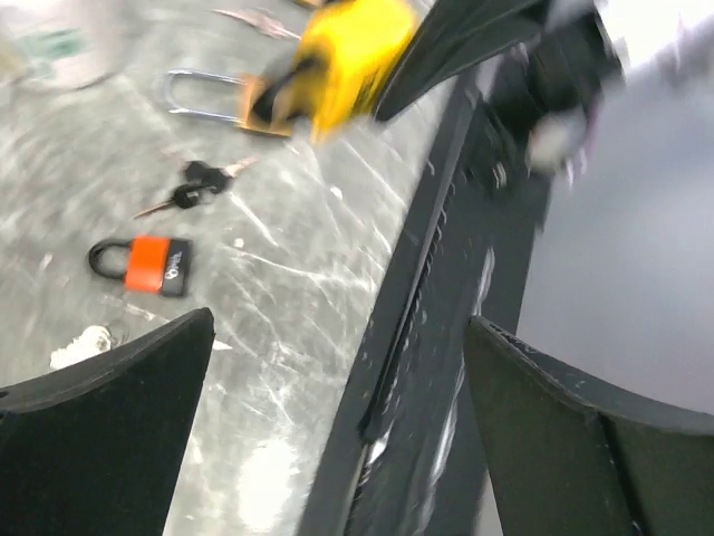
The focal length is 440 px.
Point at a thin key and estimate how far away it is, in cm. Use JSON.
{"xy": [186, 195], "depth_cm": 36.3}
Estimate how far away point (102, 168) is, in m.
0.352
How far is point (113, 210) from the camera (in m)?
0.347
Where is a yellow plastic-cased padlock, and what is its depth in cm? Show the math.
Position in the image: (360, 38)
Opposite edges: (301, 39), (383, 85)
Apparent span = √((383 - 301)² + (85 - 39)²) = 94 px
Physical span ≈ 3.2 cm
Depth = focal length · physical span / apparent span = 440 · 3.2 / 94 = 15.0 cm
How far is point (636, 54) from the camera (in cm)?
36.1
